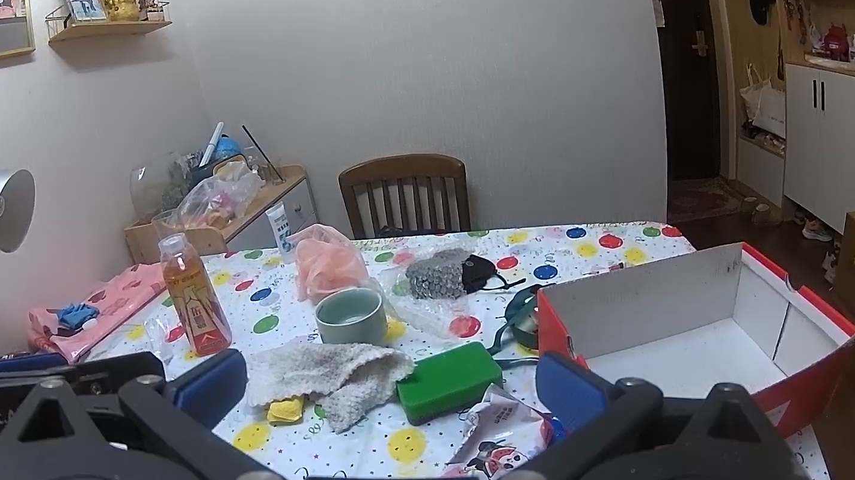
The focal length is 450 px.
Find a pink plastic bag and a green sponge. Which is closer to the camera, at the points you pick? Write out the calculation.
Pink plastic bag: at (330, 264), depth ~ 68.0 cm
Green sponge: at (451, 381), depth ~ 43.7 cm
Comparison: 43.7 < 68.0
Closer to the camera: green sponge
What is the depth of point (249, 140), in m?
1.499
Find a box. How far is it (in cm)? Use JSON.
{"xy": [688, 324], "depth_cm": 44.0}
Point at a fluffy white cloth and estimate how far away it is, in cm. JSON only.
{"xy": [354, 378], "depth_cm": 47.9}
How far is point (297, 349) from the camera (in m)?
0.524
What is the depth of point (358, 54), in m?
1.344
